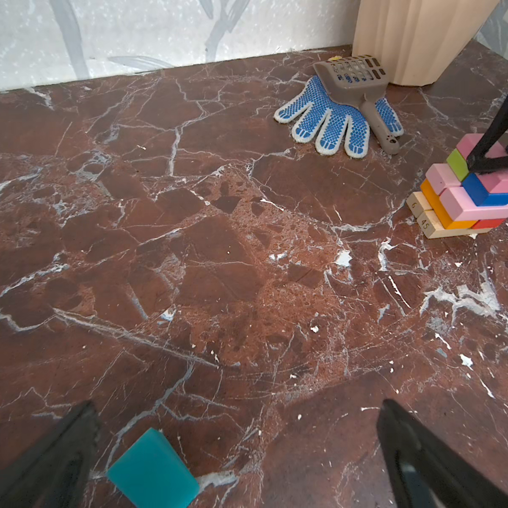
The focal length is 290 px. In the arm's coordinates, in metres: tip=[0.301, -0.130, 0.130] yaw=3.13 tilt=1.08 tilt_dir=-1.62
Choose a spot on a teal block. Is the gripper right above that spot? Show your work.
Teal block: pixel (153, 472)
Spot straight below the gripper: (222, 442)
Error right in the image ≈ -0.040 m
Error up in the image ≈ -0.014 m
Image right, in the arm's axes = (cos(yaw), sin(yaw)) = (cos(3.13), sin(3.13)) = (-1.000, 0.012)
Image up, in the arm's axes = (-sin(yaw), cos(yaw)) = (-0.012, -1.000)
Move = error right · image right + error up · image up = -0.040 · (-1.000, 0.012) + (-0.014) · (-0.012, -1.000) = (0.040, 0.014) m
Goal = tip + move = (0.301, -0.130) + (0.040, 0.014) = (0.341, -0.116) m
Distance to move = √(0.040² + 0.014²) = 0.042 m
Lined up (within 0.02 m)? 0.042 ≥ 0.02, so no
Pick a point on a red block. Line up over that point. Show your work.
Red block: pixel (487, 223)
Spot straight below the gripper: (222, 442)
Error right in the image ≈ 0.263 m
Error up in the image ≈ 0.172 m
Image right, in the arm's axes = (cos(yaw), sin(yaw)) = (cos(3.13), sin(3.13)) = (-1.000, 0.012)
Image up, in the arm's axes = (-sin(yaw), cos(yaw)) = (-0.012, -1.000)
Move = error right · image right + error up · image up = 0.263 · (-1.000, 0.012) + 0.172 · (-0.012, -1.000) = (-0.265, -0.169) m
Goal = tip + move = (0.301, -0.130) + (-0.265, -0.169) = (0.036, -0.299) m
Distance to move = √((-0.265)² + (-0.169)²) = 0.314 m
Lined up to begin with (within 0.02 m)? 0.314 ≥ 0.02, so no
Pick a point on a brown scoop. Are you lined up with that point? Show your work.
Brown scoop: pixel (355, 88)
Spot straight below the gripper: (222, 442)
Error right in the image ≈ 0.177 m
Error up in the image ≈ 0.390 m
Image right, in the arm's axes = (cos(yaw), sin(yaw)) = (cos(3.13), sin(3.13)) = (-1.000, 0.012)
Image up, in the arm's axes = (-sin(yaw), cos(yaw)) = (-0.012, -1.000)
Move = error right · image right + error up · image up = 0.177 · (-1.000, 0.012) + 0.390 · (-0.012, -1.000) = (-0.182, -0.388) m
Goal = tip + move = (0.301, -0.130) + (-0.182, -0.388) = (0.119, -0.518) m
Distance to move = √((-0.182)² + (-0.388)²) = 0.429 m
Lined up (within 0.02 m)? 0.429 ≥ 0.02, so no
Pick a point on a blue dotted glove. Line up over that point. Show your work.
Blue dotted glove: pixel (329, 119)
Spot straight below the gripper: (222, 442)
Error right in the image ≈ 0.139 m
Error up in the image ≈ 0.350 m
Image right, in the arm's axes = (cos(yaw), sin(yaw)) = (cos(3.13), sin(3.13)) = (-1.000, 0.012)
Image up, in the arm's axes = (-sin(yaw), cos(yaw)) = (-0.012, -1.000)
Move = error right · image right + error up · image up = 0.139 · (-1.000, 0.012) + 0.350 · (-0.012, -1.000) = (-0.143, -0.348) m
Goal = tip + move = (0.301, -0.130) + (-0.143, -0.348) = (0.158, -0.478) m
Distance to move = √((-0.143)² + (-0.348)²) = 0.376 m
Lined up to begin with (within 0.02 m)? 0.376 ≥ 0.02, so no
